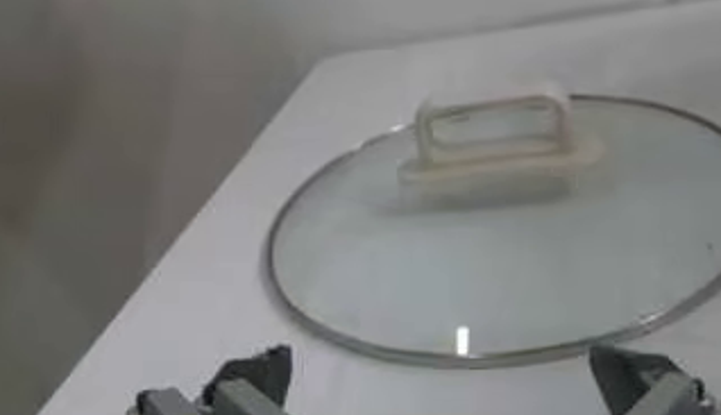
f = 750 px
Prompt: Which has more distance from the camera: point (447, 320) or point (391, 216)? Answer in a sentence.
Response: I think point (391, 216).

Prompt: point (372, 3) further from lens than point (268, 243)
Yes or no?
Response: yes

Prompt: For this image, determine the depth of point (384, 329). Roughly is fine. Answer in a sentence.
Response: I'd estimate 35 centimeters.

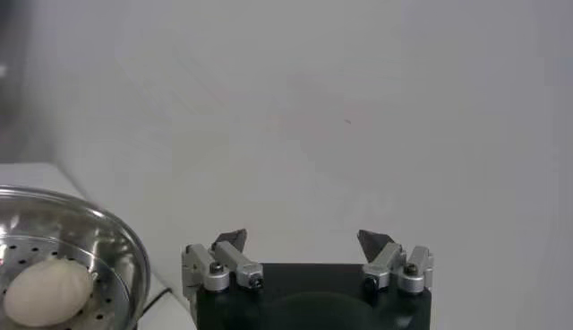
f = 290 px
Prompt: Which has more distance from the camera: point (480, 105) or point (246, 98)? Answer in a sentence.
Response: I think point (246, 98).

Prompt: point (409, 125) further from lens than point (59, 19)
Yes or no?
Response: no

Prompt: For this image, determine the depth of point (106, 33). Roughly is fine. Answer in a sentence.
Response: I'd estimate 66 centimeters.

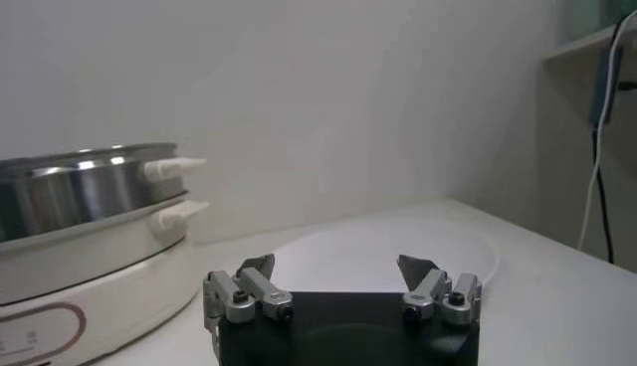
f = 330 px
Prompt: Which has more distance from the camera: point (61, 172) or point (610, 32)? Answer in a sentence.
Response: I think point (610, 32).

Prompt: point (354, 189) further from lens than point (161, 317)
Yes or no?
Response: yes

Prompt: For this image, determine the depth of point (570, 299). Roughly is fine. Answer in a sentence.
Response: I'd estimate 31 centimeters.

